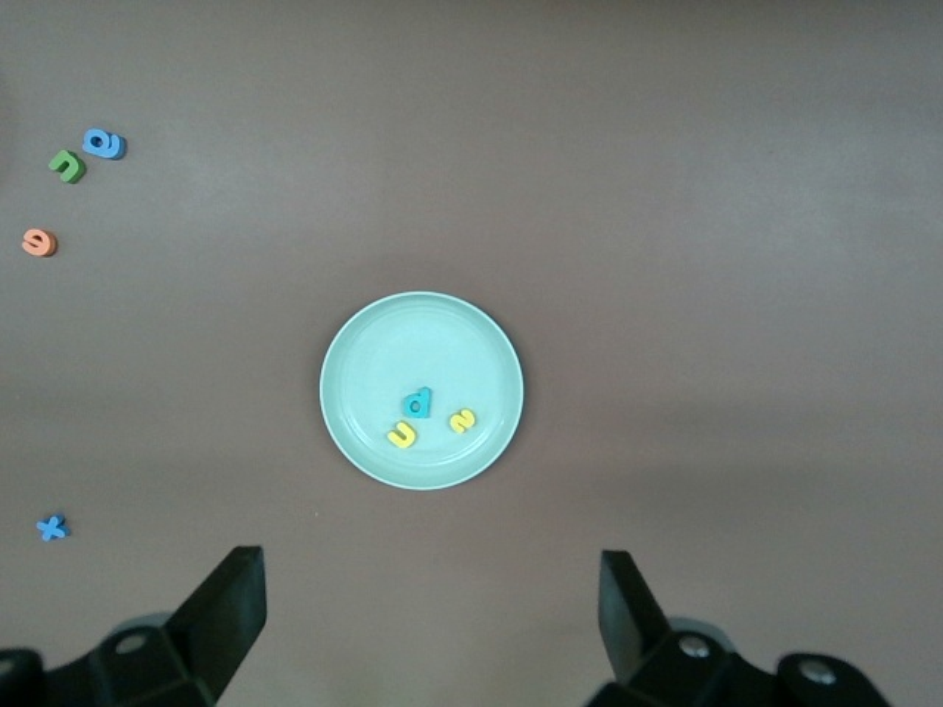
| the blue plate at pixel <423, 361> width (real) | 7.8 inches. |
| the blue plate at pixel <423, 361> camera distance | 22.5 inches. |
